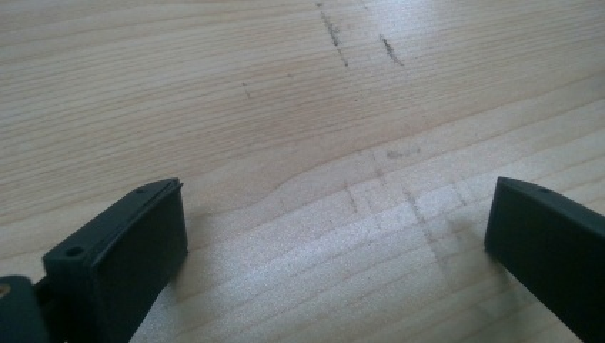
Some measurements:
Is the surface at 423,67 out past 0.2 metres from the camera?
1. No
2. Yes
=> 1
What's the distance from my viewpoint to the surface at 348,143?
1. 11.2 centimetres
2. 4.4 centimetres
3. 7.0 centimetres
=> 1
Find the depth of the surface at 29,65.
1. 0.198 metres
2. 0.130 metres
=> 2
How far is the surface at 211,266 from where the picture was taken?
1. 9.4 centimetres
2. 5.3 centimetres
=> 1
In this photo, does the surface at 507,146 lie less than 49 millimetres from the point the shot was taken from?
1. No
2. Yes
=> 1
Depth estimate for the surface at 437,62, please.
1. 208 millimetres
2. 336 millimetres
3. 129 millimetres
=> 3
